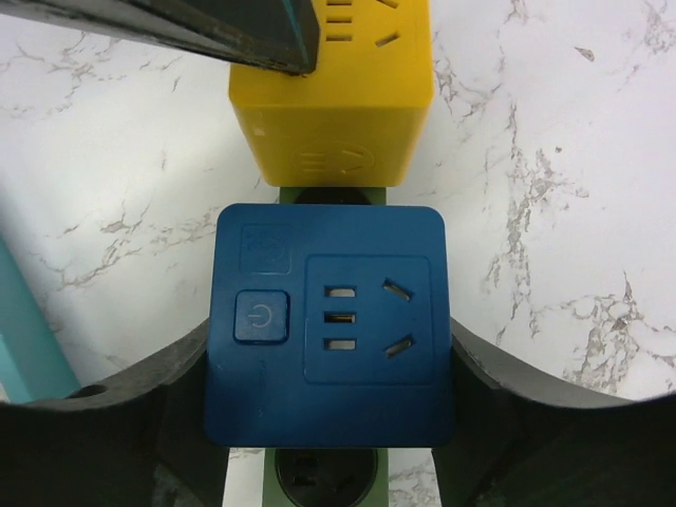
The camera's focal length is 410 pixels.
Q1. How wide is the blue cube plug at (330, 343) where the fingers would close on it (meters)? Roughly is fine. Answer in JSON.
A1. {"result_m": 0.06}

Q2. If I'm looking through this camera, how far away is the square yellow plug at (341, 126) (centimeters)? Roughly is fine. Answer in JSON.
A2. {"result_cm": 12}

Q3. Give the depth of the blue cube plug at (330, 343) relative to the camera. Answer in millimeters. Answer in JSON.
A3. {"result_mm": 99}

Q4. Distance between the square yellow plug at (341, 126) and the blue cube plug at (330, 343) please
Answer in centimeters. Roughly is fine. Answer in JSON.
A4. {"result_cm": 6}

